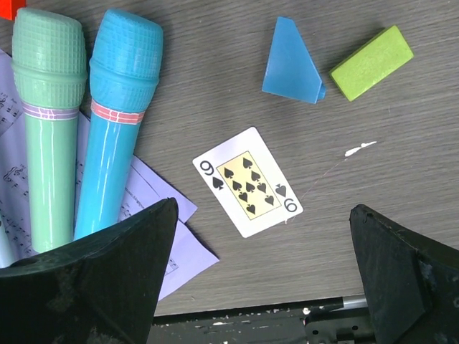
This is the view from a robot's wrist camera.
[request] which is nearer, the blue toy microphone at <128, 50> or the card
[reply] Between the blue toy microphone at <128, 50> and the card, the lens is nearest to the blue toy microphone.
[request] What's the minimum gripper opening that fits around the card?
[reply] The real width of the card is roughly 63 millimetres.
